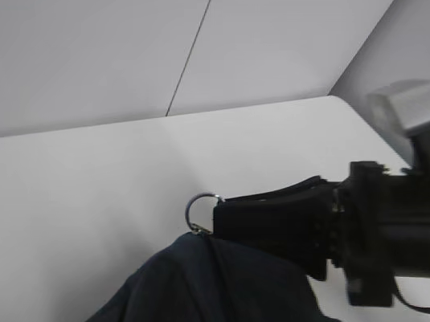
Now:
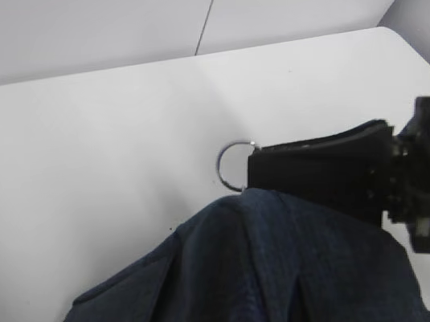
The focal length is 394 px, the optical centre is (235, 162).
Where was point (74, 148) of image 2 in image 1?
[48, 197]
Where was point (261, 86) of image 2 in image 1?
[224, 144]
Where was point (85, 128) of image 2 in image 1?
[59, 179]
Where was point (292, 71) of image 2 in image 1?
[253, 131]
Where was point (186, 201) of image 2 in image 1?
[150, 247]
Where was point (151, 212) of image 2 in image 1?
[116, 257]
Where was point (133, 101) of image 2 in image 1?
[106, 155]
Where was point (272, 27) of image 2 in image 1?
[234, 94]
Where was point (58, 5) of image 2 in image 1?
[45, 73]
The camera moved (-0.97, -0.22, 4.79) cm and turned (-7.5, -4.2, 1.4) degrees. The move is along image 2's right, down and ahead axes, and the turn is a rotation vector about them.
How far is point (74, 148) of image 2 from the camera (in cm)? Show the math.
Same point in image 1: (48, 197)
Lens distortion: small
With the camera's turn undone = (48, 197) rotated by (7.5, 4.2, -1.4) degrees = (83, 149)
Shift in x = 83 - 74 = 9 px, too small to triangulate
Depth by eye ~ 36.2 cm
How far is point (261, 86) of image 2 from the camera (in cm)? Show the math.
Same point in image 1: (224, 144)
Lens distortion: small
With the camera's turn undone = (224, 144) rotated by (7.5, 4.2, -1.4) degrees = (252, 92)
Shift in x = 252 - 261 = -9 px, too small to triangulate
Depth by eye ~ 49.5 cm
